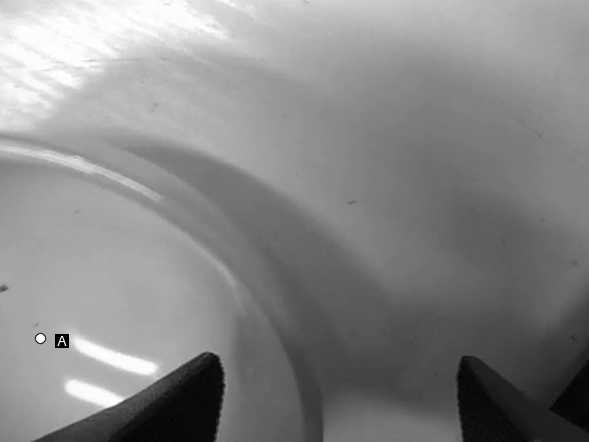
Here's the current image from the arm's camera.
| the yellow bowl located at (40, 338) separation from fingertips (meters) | 0.079 |
